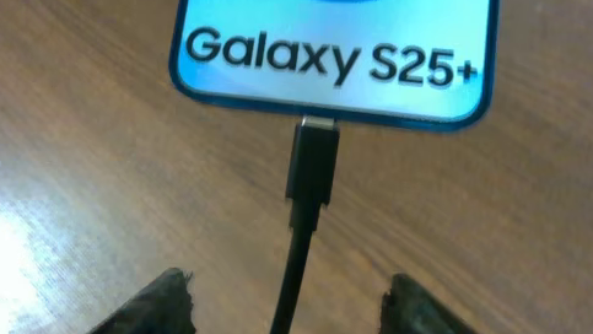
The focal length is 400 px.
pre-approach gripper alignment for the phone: 1 centimeter to the right / 6 centimeters up
